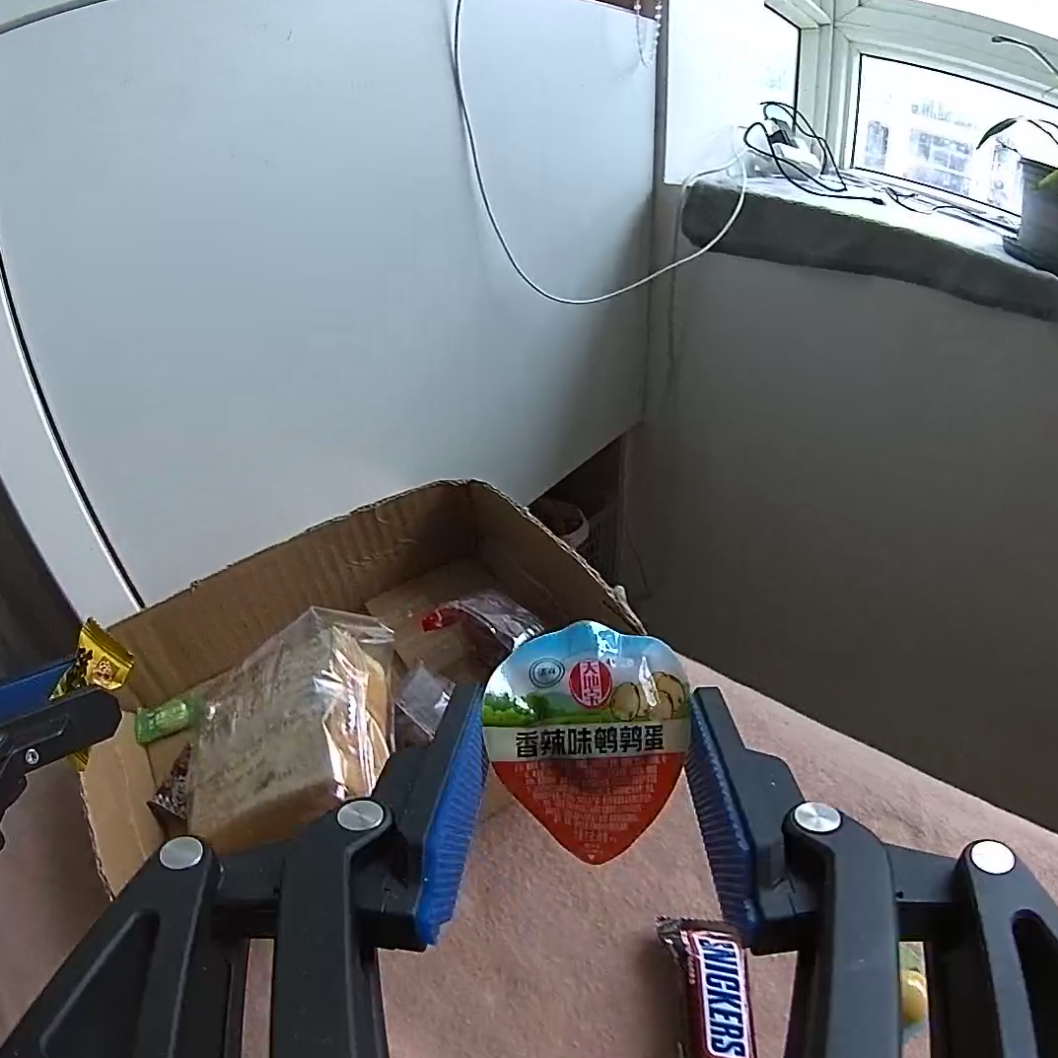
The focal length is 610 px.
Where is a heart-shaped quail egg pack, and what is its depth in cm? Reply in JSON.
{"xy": [589, 743], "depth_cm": 11.0}
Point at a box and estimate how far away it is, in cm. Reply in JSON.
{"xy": [251, 605], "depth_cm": 30.3}
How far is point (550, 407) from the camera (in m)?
0.618
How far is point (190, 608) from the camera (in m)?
0.278
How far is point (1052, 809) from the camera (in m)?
0.639
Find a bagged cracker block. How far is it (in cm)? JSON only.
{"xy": [281, 743], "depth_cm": 19.5}
